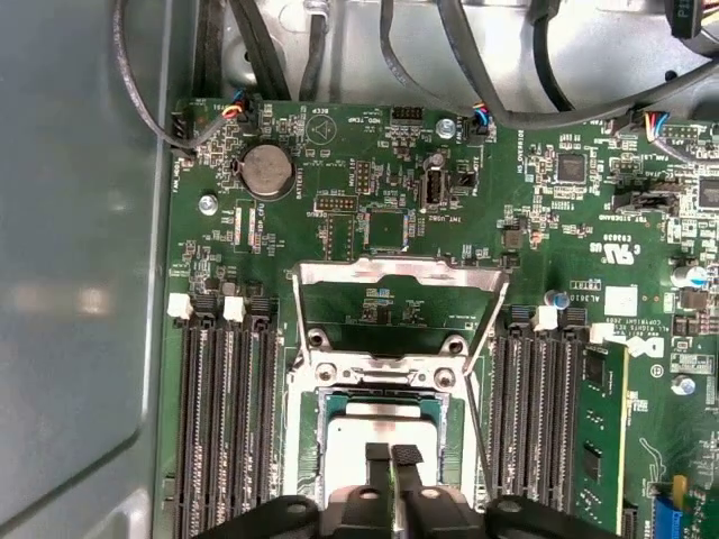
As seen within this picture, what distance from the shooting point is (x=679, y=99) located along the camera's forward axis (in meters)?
0.192

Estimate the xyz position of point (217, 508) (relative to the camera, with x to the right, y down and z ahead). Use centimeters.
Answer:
(-5.7, 9.3, 17.6)

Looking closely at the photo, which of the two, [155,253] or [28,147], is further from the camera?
[155,253]

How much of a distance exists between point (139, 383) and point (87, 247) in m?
0.061

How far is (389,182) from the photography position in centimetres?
17.9

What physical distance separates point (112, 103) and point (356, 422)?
0.457 ft

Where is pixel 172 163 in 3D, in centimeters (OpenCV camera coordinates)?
(-7.6, -4.6, 18.0)

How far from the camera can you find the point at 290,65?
7.78 inches

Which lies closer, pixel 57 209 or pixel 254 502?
pixel 57 209

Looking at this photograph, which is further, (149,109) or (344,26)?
(344,26)

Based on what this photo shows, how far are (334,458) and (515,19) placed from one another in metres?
0.199

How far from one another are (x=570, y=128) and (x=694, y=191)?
0.057 m

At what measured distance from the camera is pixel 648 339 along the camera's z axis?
0.585 ft

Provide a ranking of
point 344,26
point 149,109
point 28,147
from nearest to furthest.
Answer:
point 28,147 → point 149,109 → point 344,26

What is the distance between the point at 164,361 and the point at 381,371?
0.087 m

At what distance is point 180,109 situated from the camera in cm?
18.0

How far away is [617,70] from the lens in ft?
0.637

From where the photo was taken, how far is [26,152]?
107 mm

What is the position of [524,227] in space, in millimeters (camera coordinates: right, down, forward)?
(66, -19, 178)

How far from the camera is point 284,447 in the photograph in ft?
0.580

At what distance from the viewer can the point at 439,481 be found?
0.571ft

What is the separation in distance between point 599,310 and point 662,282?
28 millimetres

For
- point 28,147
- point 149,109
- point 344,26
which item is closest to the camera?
point 28,147
